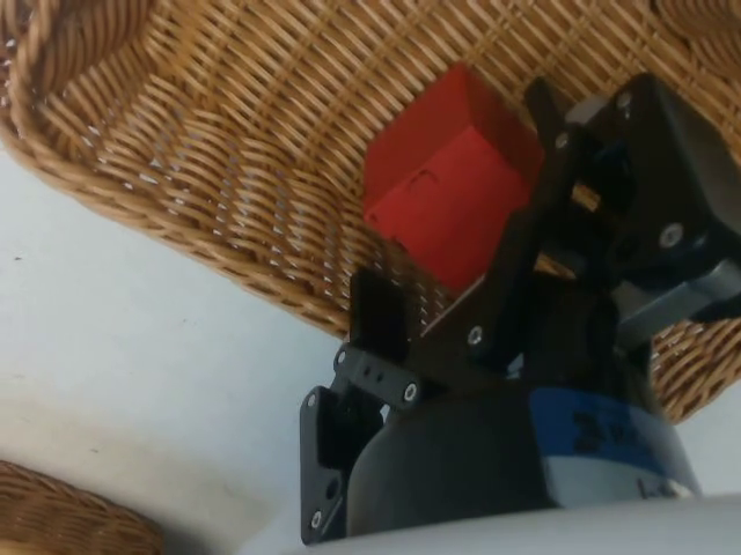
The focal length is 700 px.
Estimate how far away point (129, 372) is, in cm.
38.3
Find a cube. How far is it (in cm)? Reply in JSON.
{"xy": [452, 193], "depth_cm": 23.0}
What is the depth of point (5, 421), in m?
0.41
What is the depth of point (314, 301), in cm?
26.5
